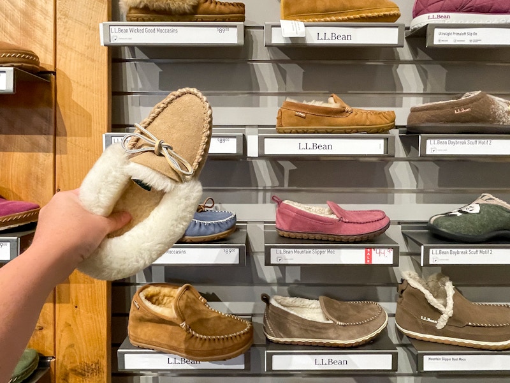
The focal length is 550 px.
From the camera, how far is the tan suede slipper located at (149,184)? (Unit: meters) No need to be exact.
It's about 0.68 m away.
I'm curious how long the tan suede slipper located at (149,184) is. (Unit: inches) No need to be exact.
Looks like 10 in.
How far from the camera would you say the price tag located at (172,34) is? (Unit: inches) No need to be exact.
The depth is 38 in.
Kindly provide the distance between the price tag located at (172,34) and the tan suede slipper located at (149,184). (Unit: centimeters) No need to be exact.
I'd say 39 cm.
